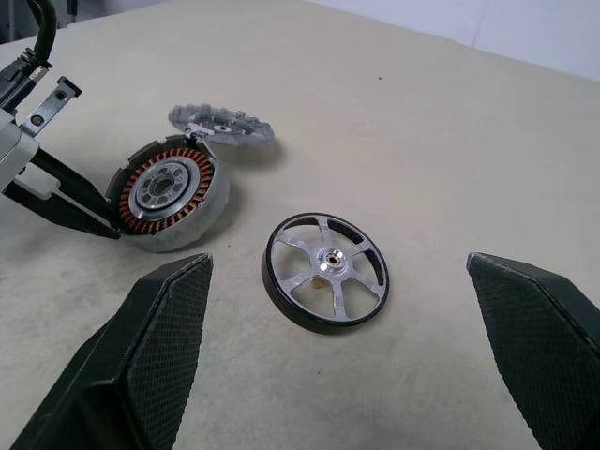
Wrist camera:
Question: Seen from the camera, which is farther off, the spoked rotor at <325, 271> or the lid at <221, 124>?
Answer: the lid

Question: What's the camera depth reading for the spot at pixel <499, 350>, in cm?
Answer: about 8.5 cm

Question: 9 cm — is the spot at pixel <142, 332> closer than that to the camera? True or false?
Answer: true

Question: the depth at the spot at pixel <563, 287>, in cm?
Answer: about 7.1 cm

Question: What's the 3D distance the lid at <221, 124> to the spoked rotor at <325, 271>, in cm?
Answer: about 14.9 cm

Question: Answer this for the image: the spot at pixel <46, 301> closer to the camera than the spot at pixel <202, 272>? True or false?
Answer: false

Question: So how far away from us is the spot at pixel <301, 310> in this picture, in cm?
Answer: about 22.4 cm

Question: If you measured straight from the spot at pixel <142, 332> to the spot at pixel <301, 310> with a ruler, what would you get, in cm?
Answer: about 16.7 cm

